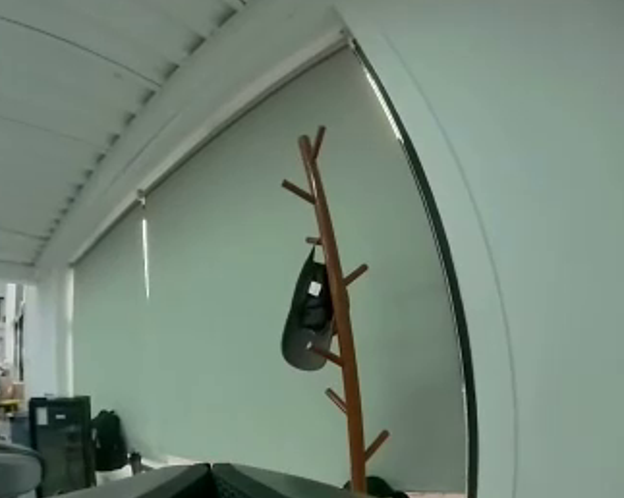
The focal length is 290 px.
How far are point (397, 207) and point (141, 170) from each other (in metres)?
1.77

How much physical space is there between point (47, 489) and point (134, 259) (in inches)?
67.57

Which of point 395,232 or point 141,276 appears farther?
point 141,276

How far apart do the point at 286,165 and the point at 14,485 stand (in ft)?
4.85

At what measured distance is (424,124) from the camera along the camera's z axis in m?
0.94

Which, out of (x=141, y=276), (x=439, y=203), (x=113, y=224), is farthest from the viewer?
(x=113, y=224)

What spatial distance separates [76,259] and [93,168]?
1.30 meters

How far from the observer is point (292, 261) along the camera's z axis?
4.294ft

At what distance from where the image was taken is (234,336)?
1352 millimetres

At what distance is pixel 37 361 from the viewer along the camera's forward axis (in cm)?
250.6

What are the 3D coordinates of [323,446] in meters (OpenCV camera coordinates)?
(0.088, 0.774, 1.020)

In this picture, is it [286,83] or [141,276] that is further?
[141,276]

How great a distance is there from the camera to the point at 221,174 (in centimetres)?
166.5

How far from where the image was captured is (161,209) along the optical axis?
190.3 cm

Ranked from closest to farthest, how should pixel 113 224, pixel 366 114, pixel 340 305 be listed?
pixel 340 305
pixel 366 114
pixel 113 224

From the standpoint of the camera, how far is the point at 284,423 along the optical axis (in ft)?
3.67

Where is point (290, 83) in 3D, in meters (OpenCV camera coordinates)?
(-0.075, -0.892, 1.558)

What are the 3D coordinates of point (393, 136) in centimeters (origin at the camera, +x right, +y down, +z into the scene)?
(33.6, -45.7, 123.0)

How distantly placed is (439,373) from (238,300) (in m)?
0.94

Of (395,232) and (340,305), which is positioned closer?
(340,305)

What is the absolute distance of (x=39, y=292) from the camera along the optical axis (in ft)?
9.20

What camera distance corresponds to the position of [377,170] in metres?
1.23

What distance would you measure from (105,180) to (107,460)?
228.3 centimetres
